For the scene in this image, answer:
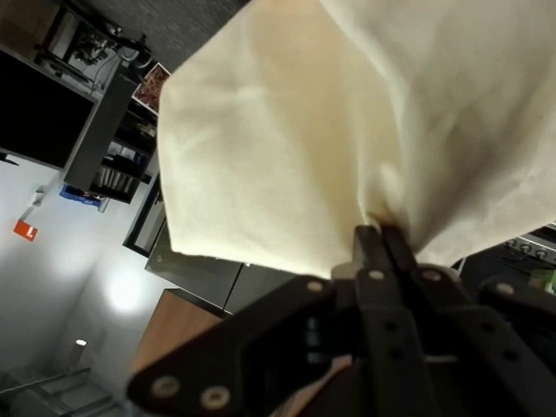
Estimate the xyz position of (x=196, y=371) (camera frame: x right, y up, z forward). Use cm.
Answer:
(-1.6, -3.3, 8.8)

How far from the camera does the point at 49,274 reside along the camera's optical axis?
5.286m

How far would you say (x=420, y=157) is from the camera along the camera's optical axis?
0.534ft

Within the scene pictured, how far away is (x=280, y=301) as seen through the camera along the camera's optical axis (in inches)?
4.38

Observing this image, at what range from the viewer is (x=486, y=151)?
16.2 cm

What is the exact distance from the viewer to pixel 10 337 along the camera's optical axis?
16.692 ft

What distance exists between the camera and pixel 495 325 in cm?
9.4

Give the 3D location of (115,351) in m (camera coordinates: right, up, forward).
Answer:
(-2.085, -1.846, 5.691)

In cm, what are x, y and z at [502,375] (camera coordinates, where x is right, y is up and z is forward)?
(4.2, -3.1, 7.8)

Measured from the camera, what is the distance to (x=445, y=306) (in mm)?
105

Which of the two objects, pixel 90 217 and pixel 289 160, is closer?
pixel 289 160

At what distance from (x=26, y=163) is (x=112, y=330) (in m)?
2.388

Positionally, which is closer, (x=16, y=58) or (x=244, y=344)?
(x=244, y=344)

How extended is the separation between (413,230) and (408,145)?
0.033 m

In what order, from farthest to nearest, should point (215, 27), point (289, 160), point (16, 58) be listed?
point (16, 58)
point (215, 27)
point (289, 160)

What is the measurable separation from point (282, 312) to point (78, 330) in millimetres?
6523

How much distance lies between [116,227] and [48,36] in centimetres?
251.1

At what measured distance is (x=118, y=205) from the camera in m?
5.900

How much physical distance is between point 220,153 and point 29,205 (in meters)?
5.277

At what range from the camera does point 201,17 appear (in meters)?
3.477

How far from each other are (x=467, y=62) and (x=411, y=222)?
0.064 metres

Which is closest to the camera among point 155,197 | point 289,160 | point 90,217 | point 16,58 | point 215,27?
point 289,160
